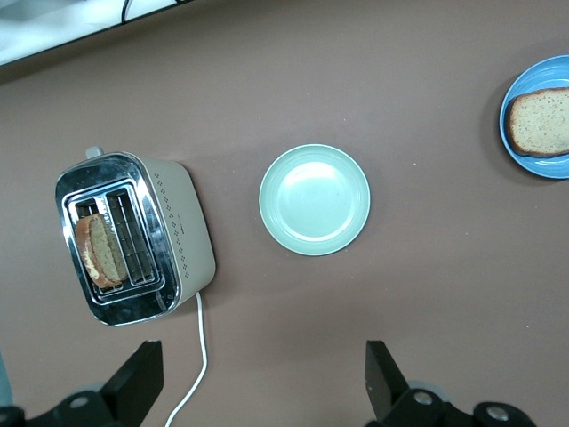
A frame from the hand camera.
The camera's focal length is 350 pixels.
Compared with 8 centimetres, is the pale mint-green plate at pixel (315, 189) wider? Yes
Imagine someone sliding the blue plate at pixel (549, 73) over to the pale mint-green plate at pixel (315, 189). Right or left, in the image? Left
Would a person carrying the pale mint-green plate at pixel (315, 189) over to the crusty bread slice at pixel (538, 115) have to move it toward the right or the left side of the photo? Right
